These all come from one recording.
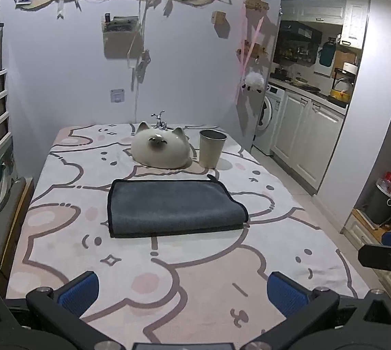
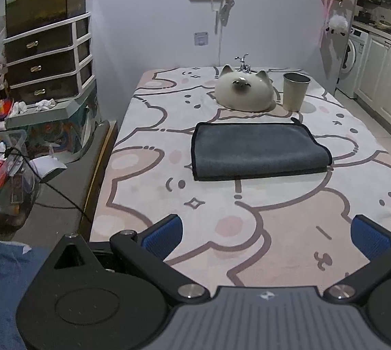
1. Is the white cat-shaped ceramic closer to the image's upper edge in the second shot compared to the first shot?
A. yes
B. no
A.
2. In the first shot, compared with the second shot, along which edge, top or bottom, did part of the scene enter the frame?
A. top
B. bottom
A.
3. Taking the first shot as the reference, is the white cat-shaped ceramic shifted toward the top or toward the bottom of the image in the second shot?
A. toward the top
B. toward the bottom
A.
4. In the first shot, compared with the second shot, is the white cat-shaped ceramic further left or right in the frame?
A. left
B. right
A.
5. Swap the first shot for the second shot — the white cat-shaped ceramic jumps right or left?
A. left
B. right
B.
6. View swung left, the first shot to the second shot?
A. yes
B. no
A.
